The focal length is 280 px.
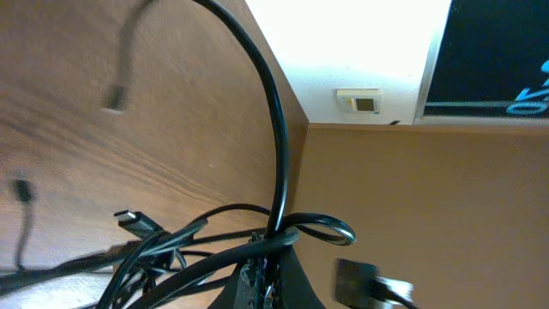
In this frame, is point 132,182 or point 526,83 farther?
point 526,83

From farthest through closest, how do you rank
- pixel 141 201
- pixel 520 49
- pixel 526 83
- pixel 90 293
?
pixel 526 83 > pixel 520 49 > pixel 141 201 > pixel 90 293

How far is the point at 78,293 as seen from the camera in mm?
314

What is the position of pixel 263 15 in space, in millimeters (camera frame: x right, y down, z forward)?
(-25, -310, 618)

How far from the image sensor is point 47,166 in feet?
0.897

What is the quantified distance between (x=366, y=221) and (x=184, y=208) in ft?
2.024

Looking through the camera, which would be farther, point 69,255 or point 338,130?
point 338,130

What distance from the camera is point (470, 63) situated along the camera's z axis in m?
0.672

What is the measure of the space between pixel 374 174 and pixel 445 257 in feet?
1.003

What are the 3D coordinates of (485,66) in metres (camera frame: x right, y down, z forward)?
(0.513, -0.215, 0.670)

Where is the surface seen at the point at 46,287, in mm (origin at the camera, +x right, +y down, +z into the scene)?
(-234, 135, 282)

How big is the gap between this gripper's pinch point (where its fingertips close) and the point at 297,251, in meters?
0.880

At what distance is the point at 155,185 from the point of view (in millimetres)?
403

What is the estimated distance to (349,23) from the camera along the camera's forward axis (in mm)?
588

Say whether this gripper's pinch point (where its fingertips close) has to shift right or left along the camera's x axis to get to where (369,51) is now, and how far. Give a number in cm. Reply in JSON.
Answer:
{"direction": "right", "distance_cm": 22.3}

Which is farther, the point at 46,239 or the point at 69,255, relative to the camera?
the point at 69,255

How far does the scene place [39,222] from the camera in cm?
27.1

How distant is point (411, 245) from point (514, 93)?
19.52 inches

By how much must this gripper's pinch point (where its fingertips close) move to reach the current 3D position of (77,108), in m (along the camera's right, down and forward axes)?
(-0.210, -0.083, 0.199)

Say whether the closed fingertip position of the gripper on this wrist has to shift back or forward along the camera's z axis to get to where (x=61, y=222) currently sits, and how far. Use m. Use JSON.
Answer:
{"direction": "forward", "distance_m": 0.194}

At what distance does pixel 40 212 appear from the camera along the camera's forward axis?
0.891 ft

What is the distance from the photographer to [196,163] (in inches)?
18.99

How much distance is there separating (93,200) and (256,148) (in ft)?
1.350

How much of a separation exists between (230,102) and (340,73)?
347 mm

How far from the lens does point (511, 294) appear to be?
26.68 inches

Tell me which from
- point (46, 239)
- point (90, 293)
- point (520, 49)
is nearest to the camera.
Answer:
point (46, 239)

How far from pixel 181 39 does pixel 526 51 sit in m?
0.721
